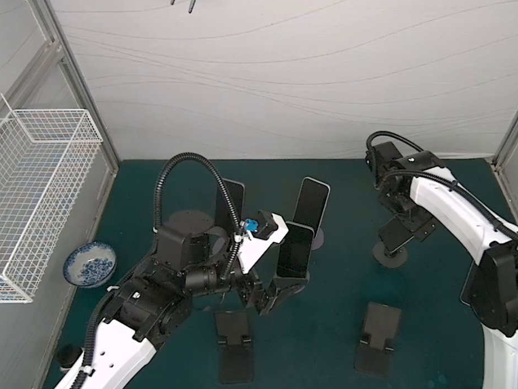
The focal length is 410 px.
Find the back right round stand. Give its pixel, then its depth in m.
(395, 259), 1.031 m
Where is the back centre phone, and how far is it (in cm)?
(313, 196), 97.2 cm
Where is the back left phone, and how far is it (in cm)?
(228, 203), 55.2 cm
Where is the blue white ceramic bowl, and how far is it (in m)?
(98, 260), 0.998 m
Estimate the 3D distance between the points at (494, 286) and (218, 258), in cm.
38.0
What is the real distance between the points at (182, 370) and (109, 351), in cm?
43.1
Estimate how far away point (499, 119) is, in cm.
117.1
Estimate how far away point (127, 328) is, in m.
0.48
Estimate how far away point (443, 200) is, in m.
0.63
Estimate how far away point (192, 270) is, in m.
0.56
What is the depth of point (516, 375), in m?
0.61
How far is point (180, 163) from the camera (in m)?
0.51
